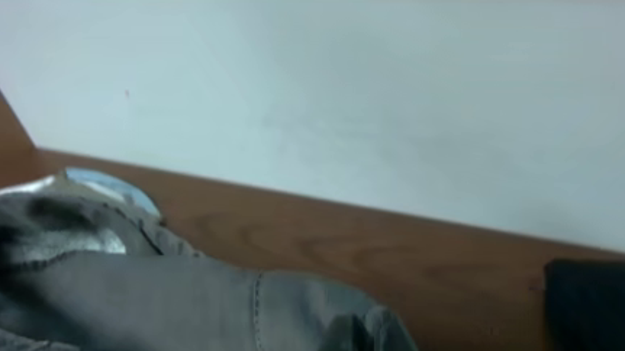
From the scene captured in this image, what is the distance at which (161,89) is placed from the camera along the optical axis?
2.656 ft

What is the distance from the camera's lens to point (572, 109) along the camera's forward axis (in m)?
0.520

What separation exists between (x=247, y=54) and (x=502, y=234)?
0.457 metres

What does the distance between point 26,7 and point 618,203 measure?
3.138ft

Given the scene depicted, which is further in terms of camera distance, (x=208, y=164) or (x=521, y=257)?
(x=208, y=164)

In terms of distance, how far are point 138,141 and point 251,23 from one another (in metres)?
0.401

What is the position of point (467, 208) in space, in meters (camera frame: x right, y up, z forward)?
(0.232, -0.049, 0.680)

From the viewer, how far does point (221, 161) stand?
0.860 meters

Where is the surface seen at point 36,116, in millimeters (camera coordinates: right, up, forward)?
(-561, 121, 1029)

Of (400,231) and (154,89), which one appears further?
(154,89)

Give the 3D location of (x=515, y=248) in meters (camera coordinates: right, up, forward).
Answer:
(0.294, -0.106, 0.651)

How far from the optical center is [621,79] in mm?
476

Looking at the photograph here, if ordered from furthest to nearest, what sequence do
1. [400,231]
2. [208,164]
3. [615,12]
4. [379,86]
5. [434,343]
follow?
[208,164], [400,231], [379,86], [434,343], [615,12]

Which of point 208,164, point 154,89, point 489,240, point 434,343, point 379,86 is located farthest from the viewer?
point 208,164

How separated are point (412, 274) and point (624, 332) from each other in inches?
10.59

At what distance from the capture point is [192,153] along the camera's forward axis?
88.3 cm

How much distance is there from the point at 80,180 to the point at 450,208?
651 mm

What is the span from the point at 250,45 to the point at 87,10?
11.42 inches

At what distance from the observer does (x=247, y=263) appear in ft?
2.375

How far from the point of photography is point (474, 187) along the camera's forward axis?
2.137ft

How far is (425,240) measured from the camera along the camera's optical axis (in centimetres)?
69.5

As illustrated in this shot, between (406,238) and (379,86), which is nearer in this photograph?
(379,86)

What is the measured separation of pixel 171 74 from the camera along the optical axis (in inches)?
30.57
